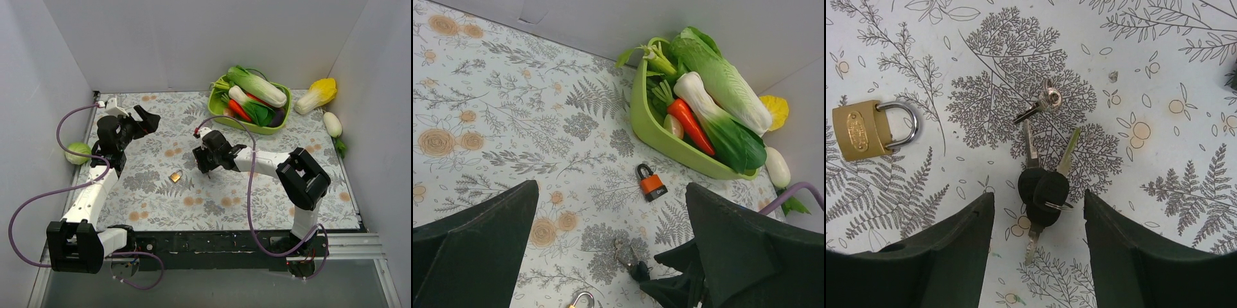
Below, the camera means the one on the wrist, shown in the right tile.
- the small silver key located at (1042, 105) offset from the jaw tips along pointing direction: 5.5 cm
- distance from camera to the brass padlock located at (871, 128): 17.3 cm
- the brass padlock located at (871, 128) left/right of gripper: left
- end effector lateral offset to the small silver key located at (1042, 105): 0.2 cm to the right
